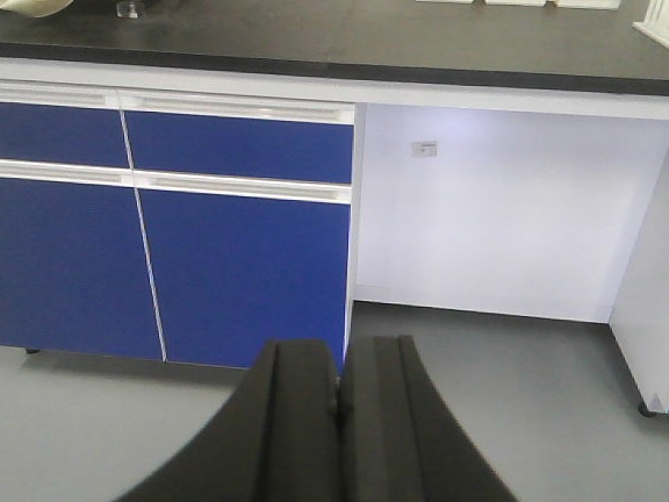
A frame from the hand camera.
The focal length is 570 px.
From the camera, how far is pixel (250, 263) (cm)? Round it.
Approx. 109 cm
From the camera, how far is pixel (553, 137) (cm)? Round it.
Approx. 123 cm
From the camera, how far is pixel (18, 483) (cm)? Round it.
Approx. 108 cm
